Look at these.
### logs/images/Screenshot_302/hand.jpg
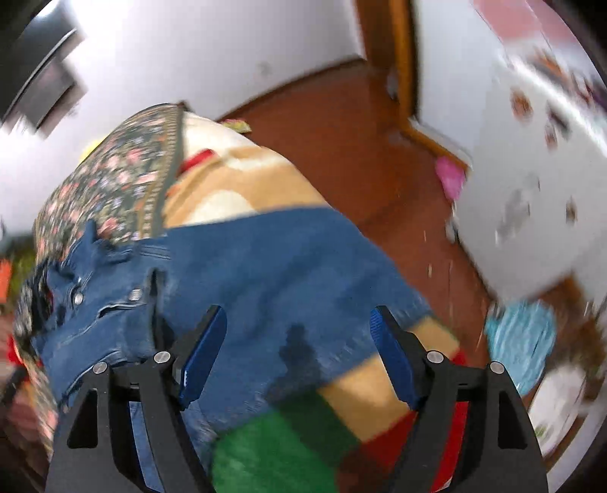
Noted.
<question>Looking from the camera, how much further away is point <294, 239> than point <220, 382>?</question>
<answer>About 62 mm.</answer>
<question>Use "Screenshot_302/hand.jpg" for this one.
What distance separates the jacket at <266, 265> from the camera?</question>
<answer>About 189 mm.</answer>
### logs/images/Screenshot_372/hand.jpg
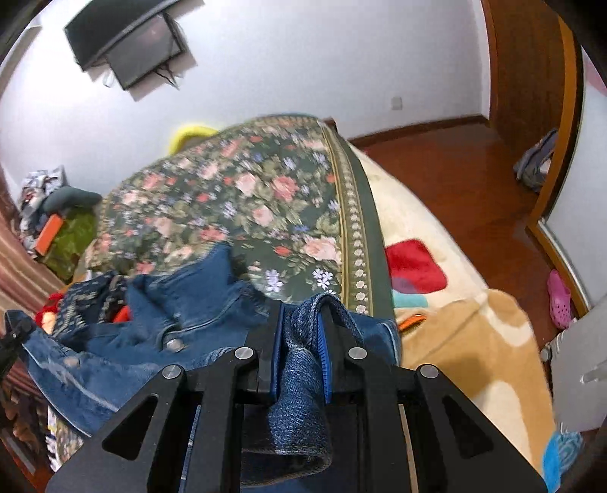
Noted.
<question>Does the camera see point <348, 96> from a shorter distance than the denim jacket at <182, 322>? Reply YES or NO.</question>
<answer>NO.</answer>
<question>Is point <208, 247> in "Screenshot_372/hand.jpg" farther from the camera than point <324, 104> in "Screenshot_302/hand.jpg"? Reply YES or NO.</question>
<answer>NO.</answer>
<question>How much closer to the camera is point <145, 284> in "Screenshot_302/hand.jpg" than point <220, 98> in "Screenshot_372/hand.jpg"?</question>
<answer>757 mm.</answer>
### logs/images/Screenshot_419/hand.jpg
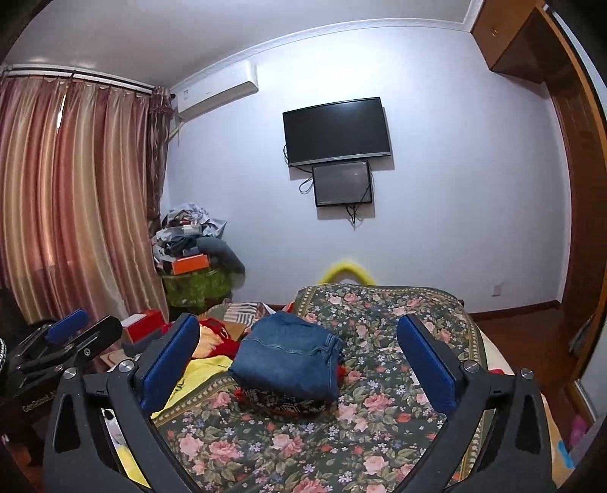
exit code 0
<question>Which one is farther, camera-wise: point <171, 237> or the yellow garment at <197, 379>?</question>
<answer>Point <171, 237>.</answer>
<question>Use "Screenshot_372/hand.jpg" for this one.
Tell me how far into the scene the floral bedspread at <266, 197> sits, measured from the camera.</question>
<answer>About 393 mm.</answer>
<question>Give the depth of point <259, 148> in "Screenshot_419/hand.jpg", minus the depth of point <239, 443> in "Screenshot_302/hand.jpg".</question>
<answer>1508 mm.</answer>
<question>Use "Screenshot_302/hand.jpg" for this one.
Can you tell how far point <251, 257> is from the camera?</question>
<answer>About 193 mm.</answer>
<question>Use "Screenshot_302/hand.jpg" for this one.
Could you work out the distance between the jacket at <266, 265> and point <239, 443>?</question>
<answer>About 139 mm.</answer>
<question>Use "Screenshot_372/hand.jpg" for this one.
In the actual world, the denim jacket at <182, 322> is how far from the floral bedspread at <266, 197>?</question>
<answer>About 245 mm.</answer>
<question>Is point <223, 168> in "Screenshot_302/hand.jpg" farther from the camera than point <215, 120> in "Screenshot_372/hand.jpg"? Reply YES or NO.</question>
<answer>NO.</answer>
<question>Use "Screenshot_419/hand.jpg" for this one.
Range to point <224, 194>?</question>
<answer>About 1790 mm.</answer>
